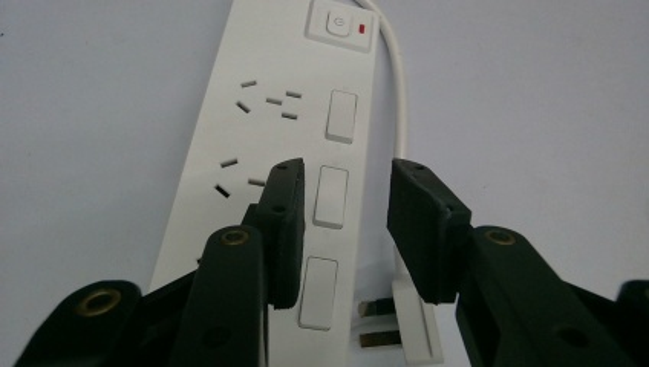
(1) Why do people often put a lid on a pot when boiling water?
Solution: A lid traps heat and steam, so the water boils faster.
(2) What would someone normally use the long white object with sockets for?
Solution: It is used to power several electrical devices from one wall outlet.
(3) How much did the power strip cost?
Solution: Can't tell from the photo.
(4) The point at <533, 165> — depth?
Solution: 8.6 inches
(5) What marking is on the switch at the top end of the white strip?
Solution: A power symbol.
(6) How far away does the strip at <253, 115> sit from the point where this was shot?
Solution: 6.4 inches
